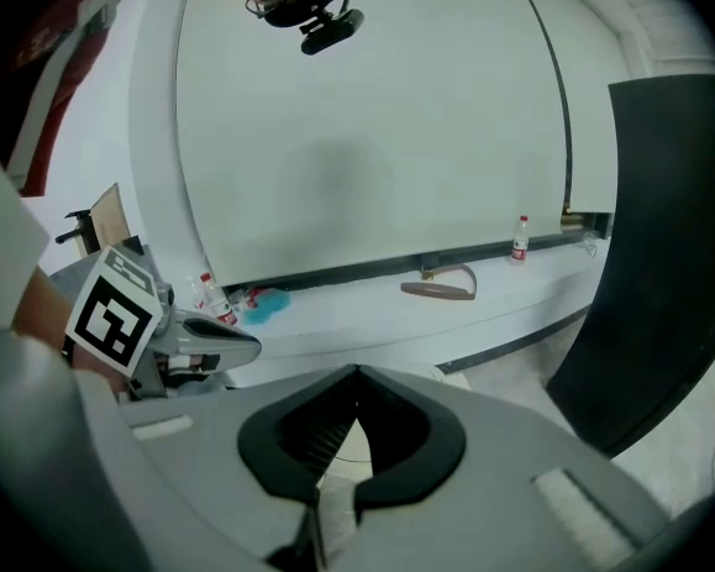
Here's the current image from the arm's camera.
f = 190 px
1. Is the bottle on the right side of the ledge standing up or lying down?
It is standing upright.
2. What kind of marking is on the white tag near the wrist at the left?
A black-and-white square marker pattern
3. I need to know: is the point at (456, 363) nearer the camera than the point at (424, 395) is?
no
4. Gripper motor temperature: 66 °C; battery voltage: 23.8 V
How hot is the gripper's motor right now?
The gripper motor is at 66 °C.
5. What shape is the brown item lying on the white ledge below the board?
It is a curved, open loop, a bit like a letter D with a gap.
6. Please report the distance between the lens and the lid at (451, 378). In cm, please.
34.5 centimeters
